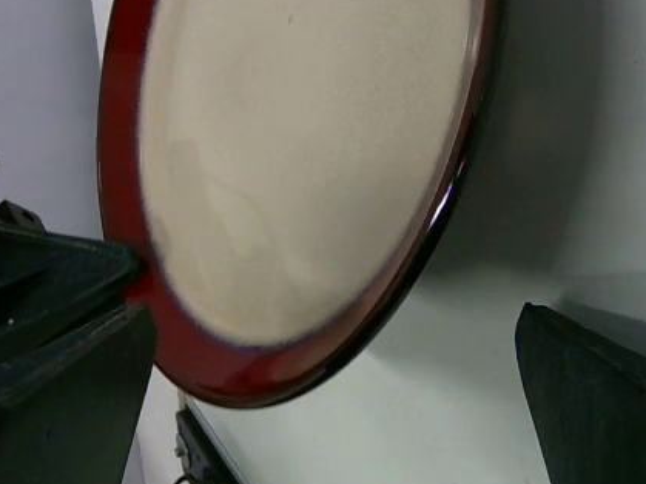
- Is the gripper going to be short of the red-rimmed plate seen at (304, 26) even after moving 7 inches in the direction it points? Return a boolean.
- false
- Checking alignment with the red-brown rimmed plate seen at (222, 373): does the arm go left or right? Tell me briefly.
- The answer is left.
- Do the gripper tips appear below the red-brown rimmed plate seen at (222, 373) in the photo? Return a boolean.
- False.
